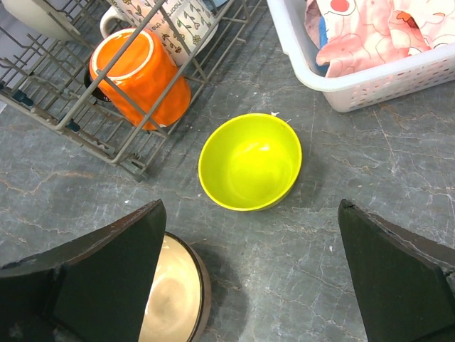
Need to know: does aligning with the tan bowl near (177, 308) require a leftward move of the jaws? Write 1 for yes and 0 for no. 1
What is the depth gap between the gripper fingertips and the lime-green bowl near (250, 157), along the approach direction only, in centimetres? 16.9 centimetres
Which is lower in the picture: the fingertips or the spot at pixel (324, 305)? the spot at pixel (324, 305)
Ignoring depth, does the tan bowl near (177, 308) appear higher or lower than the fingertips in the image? lower
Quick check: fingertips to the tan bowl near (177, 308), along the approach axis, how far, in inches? 0.5 inches
